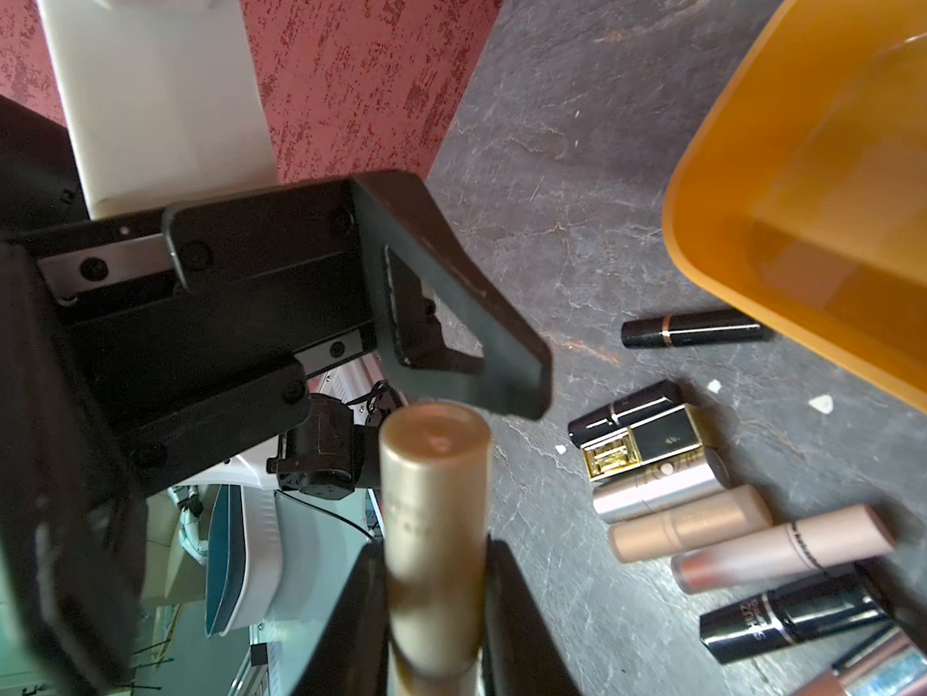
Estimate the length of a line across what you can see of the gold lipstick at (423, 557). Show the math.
Physical span ≈ 1.9 cm
Opposite edges: (384, 557), (486, 557)
Span in pixels = 486 - 384 = 102 px
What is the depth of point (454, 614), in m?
0.08
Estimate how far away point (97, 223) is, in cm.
10.4
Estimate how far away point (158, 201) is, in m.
0.11
